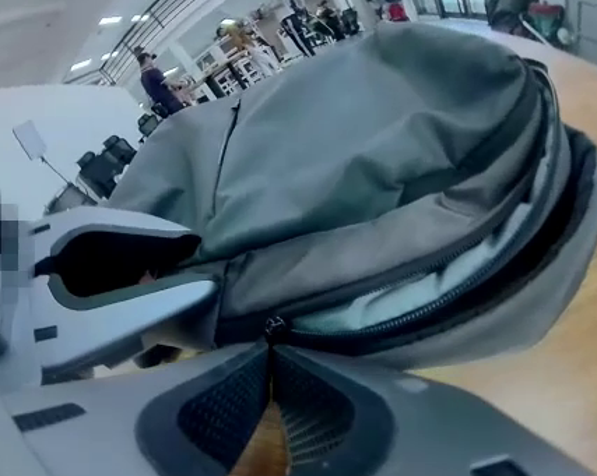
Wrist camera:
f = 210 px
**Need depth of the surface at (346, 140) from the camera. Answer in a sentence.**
Relative to the camera, the surface at (346, 140) sits at a depth of 13.0 centimetres.

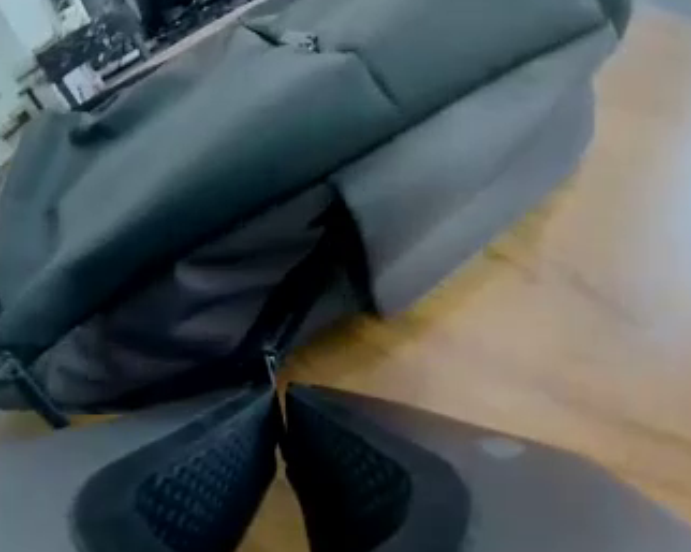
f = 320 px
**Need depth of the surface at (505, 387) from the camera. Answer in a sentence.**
Relative to the camera, the surface at (505, 387) sits at a depth of 12.5 centimetres.

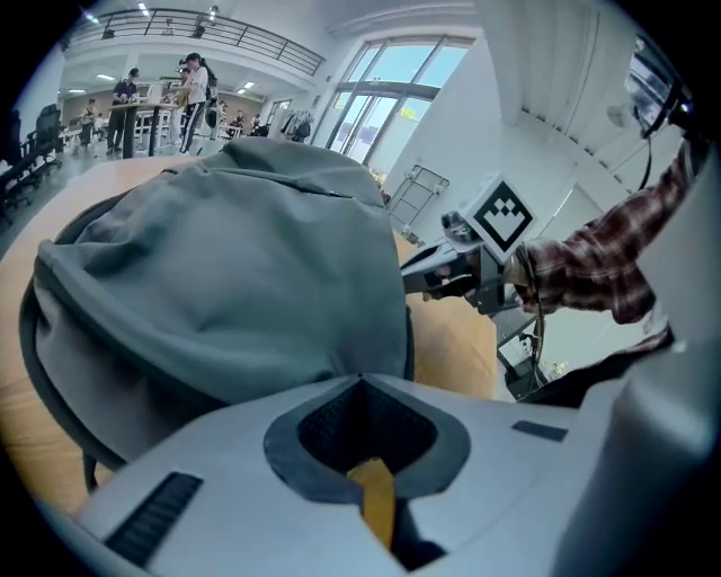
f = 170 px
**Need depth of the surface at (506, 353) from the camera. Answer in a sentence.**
Relative to the camera, the surface at (506, 353) sits at a depth of 198.8 centimetres.

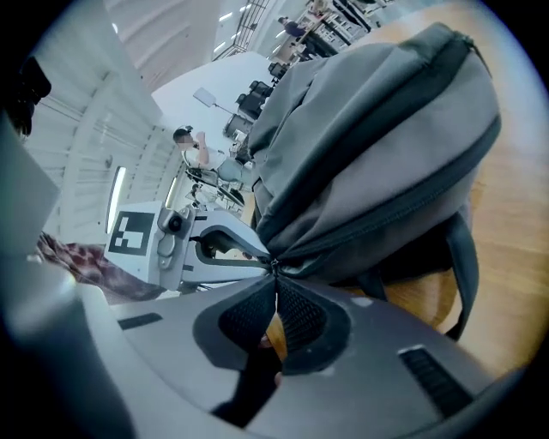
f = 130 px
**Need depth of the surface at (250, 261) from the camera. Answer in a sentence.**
Relative to the camera, the surface at (250, 261) sits at a depth of 13.1 centimetres.

